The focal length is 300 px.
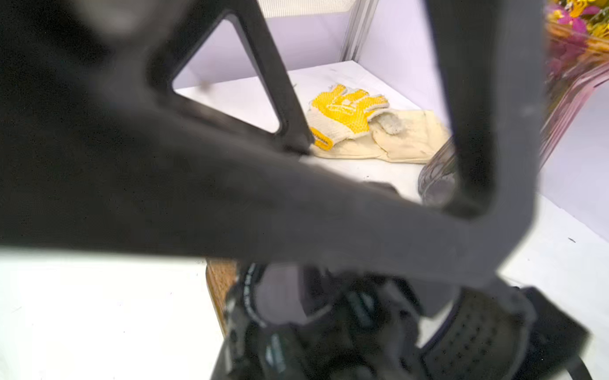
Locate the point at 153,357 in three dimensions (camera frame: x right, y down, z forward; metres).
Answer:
(-0.124, 0.128, 0.230)

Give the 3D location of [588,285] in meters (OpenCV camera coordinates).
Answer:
(0.304, 0.096, 0.393)

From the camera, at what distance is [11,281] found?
23.3 centimetres

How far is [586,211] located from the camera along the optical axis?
0.47 meters

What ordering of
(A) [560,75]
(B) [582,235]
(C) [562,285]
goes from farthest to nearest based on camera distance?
(B) [582,235], (C) [562,285], (A) [560,75]

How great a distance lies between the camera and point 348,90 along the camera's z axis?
1.934ft

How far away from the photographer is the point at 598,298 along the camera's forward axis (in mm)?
383

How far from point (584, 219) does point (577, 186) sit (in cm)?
4.2

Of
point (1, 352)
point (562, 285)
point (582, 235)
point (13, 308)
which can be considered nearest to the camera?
point (1, 352)

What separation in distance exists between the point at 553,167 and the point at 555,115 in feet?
0.67

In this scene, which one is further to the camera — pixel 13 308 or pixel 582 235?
pixel 582 235

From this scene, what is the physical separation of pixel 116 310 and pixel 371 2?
2.265 ft

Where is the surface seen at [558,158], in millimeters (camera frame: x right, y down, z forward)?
(340, -43, 476)

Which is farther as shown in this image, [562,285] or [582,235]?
[582,235]

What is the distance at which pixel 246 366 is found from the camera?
71 mm

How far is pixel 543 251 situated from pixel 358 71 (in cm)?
43.1

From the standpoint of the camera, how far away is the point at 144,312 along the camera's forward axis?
249mm

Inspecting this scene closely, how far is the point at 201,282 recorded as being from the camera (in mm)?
281

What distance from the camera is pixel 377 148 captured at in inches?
18.58

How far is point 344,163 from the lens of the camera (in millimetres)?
445

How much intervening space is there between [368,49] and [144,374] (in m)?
0.69

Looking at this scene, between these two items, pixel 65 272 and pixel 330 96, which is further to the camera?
pixel 330 96

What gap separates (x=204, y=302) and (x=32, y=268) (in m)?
0.17
